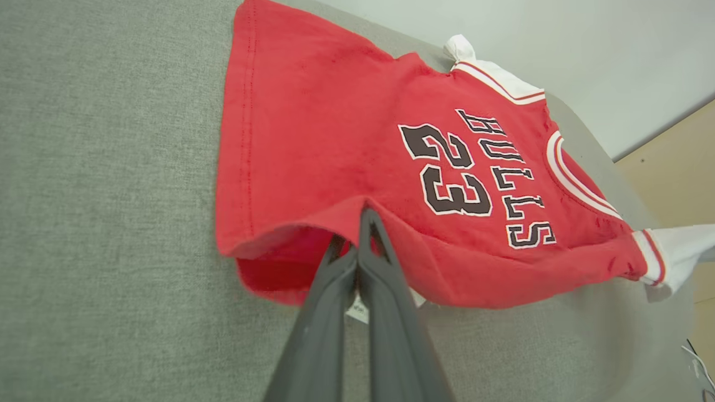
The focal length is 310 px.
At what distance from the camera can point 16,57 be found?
14.8cm

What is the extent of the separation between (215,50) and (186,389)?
0.698ft

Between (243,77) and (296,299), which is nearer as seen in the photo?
(296,299)

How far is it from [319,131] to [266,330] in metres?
0.13

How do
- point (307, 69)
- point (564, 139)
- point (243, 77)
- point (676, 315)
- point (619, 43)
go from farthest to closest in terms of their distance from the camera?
1. point (619, 43)
2. point (564, 139)
3. point (676, 315)
4. point (307, 69)
5. point (243, 77)

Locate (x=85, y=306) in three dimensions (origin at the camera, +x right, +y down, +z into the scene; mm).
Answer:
(-113, 44, 120)

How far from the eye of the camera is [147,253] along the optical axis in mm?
139

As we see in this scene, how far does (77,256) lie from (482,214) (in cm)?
26.0

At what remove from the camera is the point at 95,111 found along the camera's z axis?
15.4 cm

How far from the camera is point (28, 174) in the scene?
0.13 metres

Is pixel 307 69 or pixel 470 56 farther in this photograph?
pixel 470 56

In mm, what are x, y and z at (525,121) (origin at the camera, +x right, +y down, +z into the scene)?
(213, -102, 382)

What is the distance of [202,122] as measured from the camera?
180 mm

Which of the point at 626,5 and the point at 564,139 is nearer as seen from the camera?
the point at 564,139

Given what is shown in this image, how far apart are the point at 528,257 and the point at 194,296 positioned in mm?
239

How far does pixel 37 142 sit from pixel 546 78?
94.6 centimetres

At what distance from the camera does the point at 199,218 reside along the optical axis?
0.15 metres

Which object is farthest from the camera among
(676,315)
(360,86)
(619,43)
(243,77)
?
(619,43)

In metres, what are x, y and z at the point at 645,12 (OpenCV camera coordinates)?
(0.659, -0.430, 0.643)

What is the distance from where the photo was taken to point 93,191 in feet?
0.45

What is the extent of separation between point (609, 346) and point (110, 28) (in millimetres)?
476

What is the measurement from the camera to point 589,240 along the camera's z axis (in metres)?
0.31

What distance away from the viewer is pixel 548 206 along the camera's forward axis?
1.004 ft
